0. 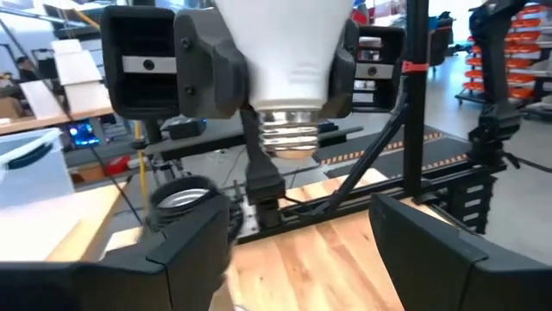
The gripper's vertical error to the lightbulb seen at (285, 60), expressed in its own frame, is 5.3 centimetres up.
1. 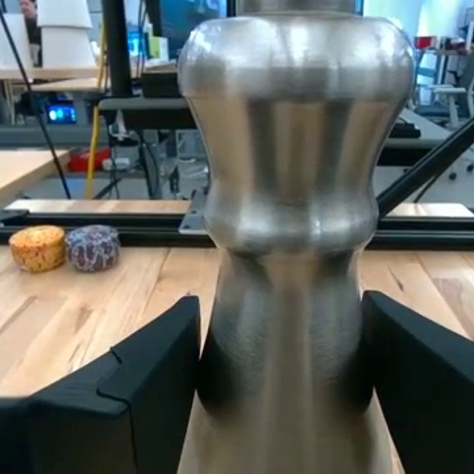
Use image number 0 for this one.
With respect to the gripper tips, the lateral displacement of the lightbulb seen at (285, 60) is 0.7 centimetres left.
